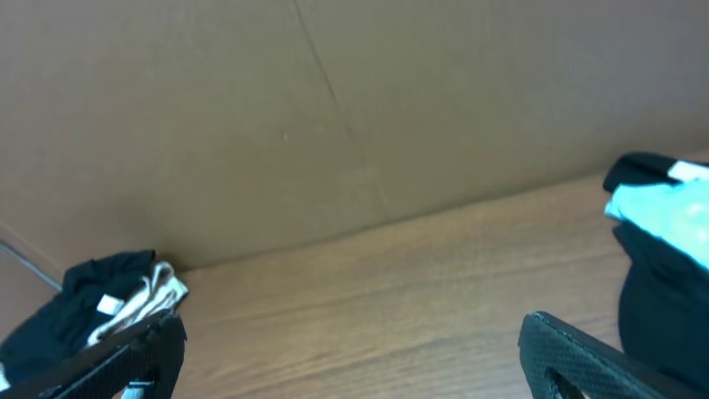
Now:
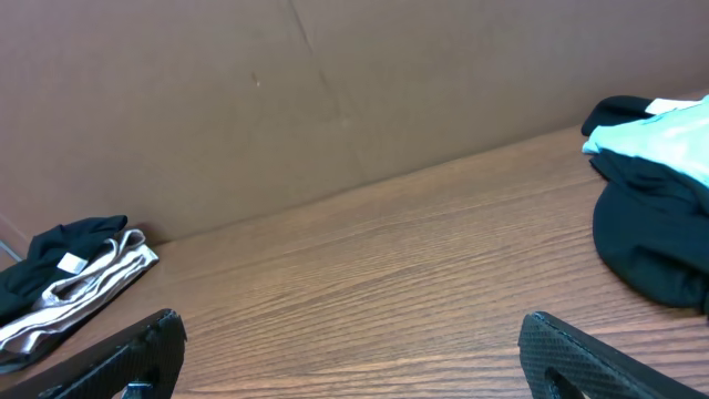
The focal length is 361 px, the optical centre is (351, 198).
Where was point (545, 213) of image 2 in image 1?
[570, 289]
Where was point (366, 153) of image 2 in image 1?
[390, 197]
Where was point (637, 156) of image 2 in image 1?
[661, 239]
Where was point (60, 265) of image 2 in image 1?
[99, 308]
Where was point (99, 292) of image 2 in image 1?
hidden
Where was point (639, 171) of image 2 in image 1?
[664, 259]
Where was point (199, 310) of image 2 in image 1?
[241, 363]
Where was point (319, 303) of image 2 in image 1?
[359, 370]
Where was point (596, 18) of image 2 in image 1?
[626, 81]
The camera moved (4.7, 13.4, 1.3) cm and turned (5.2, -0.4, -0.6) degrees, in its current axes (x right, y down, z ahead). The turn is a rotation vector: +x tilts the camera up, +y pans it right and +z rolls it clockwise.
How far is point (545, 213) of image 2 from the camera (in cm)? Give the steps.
In image 1: (570, 289)
Lens distortion: small
With the camera's turn undone = (570, 289) rotated by (-5.2, 0.4, 0.6) degrees = (579, 328)
Shift in y = 328 - 213 = 115 px
Pixels from centre = 328 - 198 = 130 px
Depth = (focal length * move down - pixels from centre * move ahead) / shift = (361 * 13.4 - 130 * 1.3) / 115 = (4837.4 - 169) / 115 = 4668.4 / 115 = 40.6 cm
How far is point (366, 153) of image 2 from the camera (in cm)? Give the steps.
In image 1: (390, 197)
Lens distortion: small
With the camera's turn undone = (390, 197) rotated by (-5.2, 0.4, 0.6) degrees = (393, 230)
Shift in y = 230 - 153 = 77 px
Pixels from centre = 230 - 198 = 32 px
Depth = (focal length * move down - pixels from centre * move ahead) / shift = (361 * 13.4 - 32 * 1.3) / 77 = (4837.4 - 41.6) / 77 = 4795.8 / 77 = 62.3 cm
